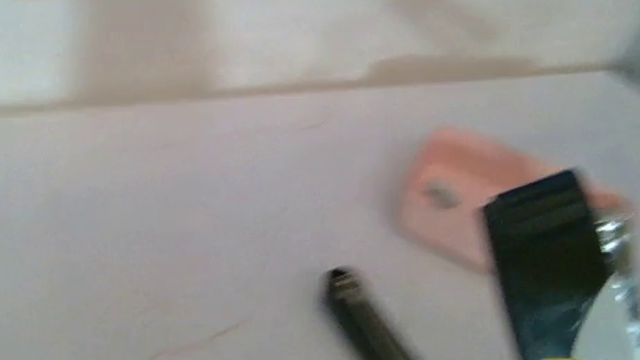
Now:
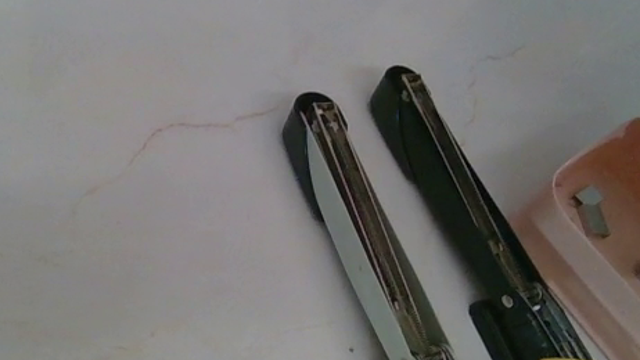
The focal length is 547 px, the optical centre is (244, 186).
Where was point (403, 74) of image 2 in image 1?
[339, 276]
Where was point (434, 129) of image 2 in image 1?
[369, 319]
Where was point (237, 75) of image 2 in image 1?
[210, 300]
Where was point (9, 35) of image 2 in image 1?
[33, 304]
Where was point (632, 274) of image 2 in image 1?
out of view
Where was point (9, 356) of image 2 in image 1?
out of view
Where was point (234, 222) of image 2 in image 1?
out of view
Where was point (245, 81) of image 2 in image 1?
[217, 303]
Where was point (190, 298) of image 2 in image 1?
out of view
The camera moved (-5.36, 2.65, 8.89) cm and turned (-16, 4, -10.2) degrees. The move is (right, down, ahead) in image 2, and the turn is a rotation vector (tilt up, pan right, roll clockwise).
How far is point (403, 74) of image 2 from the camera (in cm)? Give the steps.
Same point in image 1: (339, 276)
Lens distortion: small
With the camera's turn undone = (339, 276) rotated by (16, -4, 10.2) degrees = (296, 135)
Disparity in x = 296 − 403 = -107 px
Pixels from centre = 296 − 244 = 52 px
Depth = (focal length × move right − pixels from centre × move ahead) ÷ disparity = (547 × (-5.36) − 52 × 8.89) ÷ (-107) = (-2931.92 − 462.28) ÷ (-107) = -3394.2 ÷ (-107) = 31.7 cm
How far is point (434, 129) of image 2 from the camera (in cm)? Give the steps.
Same point in image 1: (369, 319)
Lens distortion: small
With the camera's turn undone = (369, 319) rotated by (16, -4, 10.2) degrees = (315, 179)
Disparity in x = 315 − 434 = -119 px
Pixels from centre = 315 − 244 = 71 px
Depth = (focal length × move right − pixels from centre × move ahead) ÷ disparity = (547 × (-5.36) − 71 × 8.89) ÷ (-119) = (-2931.92 − 631.19) ÷ (-119) = -3563.11 ÷ (-119) = 29.9 cm
